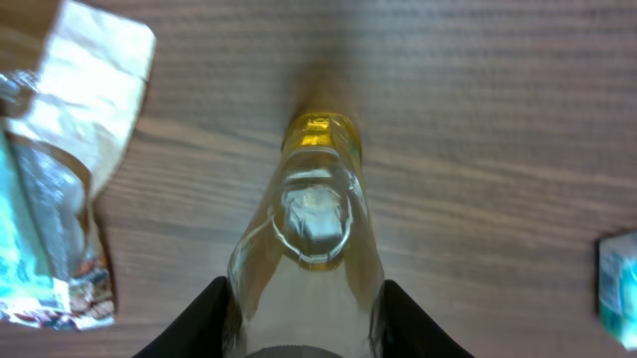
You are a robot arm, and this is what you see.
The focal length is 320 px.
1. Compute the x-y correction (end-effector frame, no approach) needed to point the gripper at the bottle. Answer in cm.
0.2 left, then 1.3 up
